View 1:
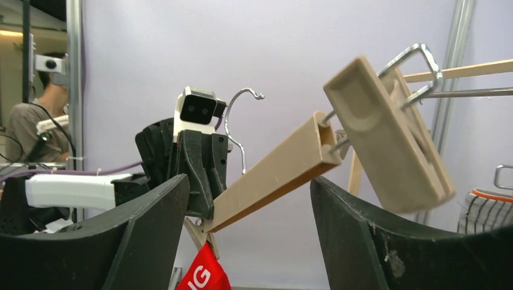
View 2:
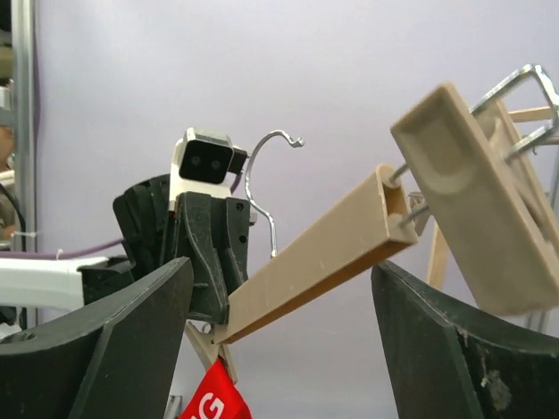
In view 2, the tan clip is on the right.
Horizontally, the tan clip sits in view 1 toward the right.
